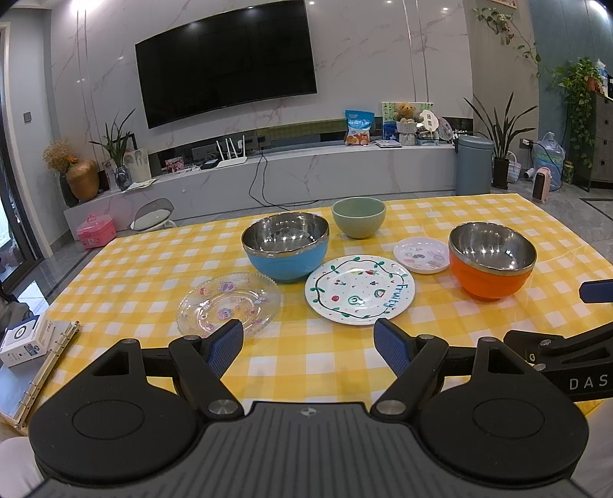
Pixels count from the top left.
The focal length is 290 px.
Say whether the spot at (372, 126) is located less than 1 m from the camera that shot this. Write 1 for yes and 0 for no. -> 0
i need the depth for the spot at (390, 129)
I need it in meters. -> around 1.81 m
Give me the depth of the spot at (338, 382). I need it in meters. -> around 0.27 m
